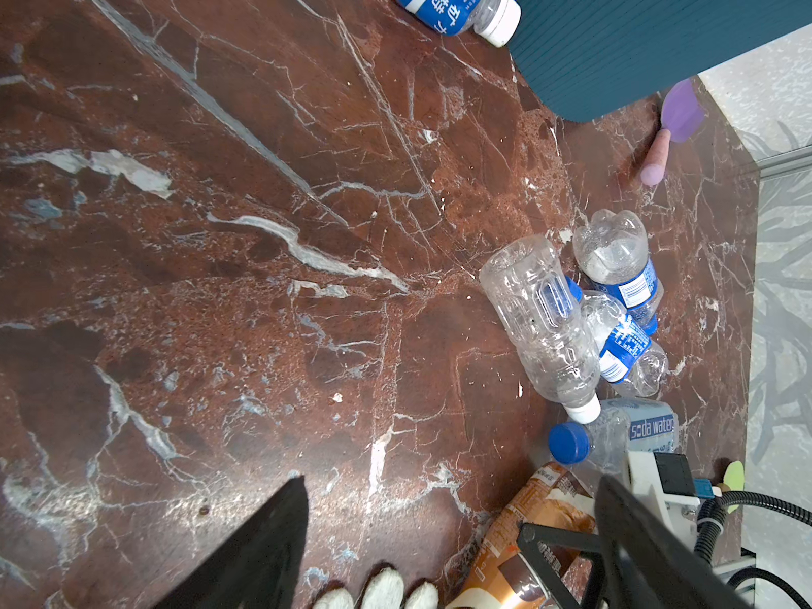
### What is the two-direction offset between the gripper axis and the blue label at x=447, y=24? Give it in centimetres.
Right by 0.2 cm, up by 14.6 cm.

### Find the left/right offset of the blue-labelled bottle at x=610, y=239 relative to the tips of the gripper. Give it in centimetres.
Right by 14.7 cm.

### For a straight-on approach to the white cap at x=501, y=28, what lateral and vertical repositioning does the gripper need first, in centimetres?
Right by 4.3 cm, up by 14.7 cm.

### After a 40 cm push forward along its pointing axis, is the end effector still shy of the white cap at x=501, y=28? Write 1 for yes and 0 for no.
0

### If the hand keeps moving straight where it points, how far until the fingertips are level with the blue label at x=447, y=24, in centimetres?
24.5 cm.

